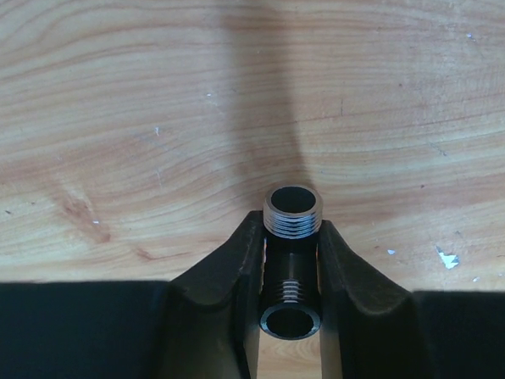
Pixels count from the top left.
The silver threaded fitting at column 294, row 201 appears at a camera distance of 12.9 centimeters.
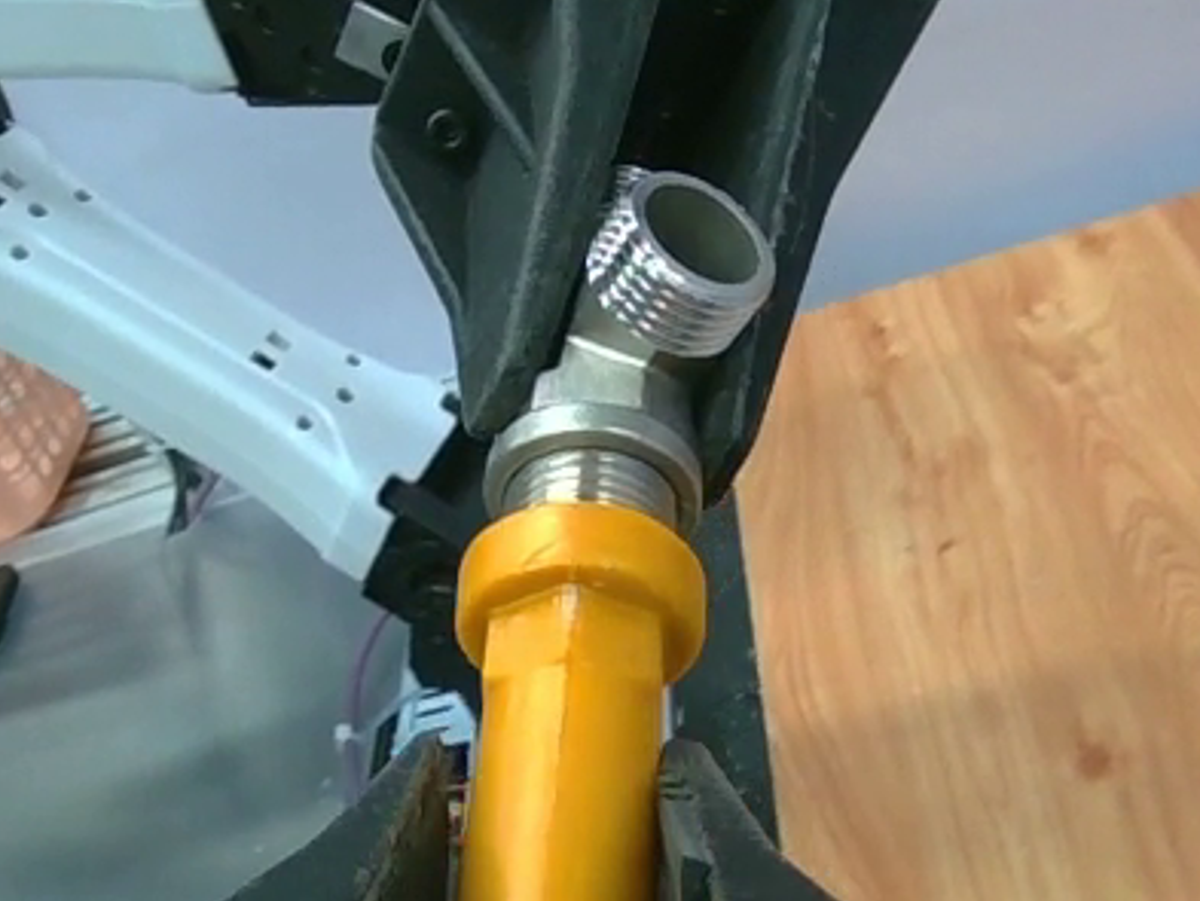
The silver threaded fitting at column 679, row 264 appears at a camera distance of 15.8 centimeters.
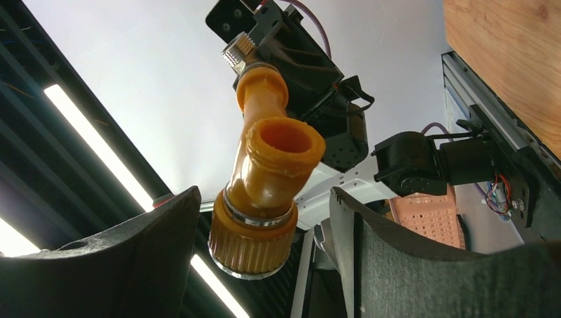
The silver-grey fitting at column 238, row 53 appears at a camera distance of 17.3 centimeters.
